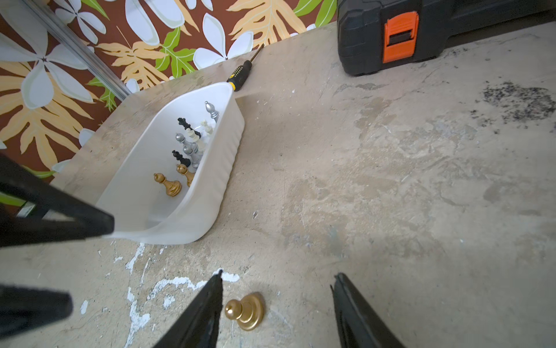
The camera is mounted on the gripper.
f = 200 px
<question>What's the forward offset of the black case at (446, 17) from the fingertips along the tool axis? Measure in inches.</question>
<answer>8.6 inches ahead.</answer>
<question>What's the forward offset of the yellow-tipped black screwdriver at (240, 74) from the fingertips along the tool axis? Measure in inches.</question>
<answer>16.0 inches ahead.</answer>
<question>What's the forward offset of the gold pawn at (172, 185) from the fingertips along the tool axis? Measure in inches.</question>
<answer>7.9 inches ahead.</answer>
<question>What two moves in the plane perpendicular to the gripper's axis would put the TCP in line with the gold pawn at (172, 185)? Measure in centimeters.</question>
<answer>Move the gripper 16.4 centimeters to the left and 6.3 centimeters down.</answer>
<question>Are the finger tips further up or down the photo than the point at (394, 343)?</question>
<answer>In the photo, the finger tips appear further up.</answer>
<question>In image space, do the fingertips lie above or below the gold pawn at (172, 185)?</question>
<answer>In the image, the fingertips are below the gold pawn at (172, 185).</answer>
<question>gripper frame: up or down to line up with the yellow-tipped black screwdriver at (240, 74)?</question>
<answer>Shift up.</answer>
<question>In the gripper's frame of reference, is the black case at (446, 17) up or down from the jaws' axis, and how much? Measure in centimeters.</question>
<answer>The gripper should go 13.8 centimeters up.</answer>
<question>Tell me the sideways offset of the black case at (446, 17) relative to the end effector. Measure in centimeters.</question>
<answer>Just about 19.6 centimeters to the right.</answer>
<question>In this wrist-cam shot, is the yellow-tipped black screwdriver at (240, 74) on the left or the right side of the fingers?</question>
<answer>From what I can see, left.</answer>
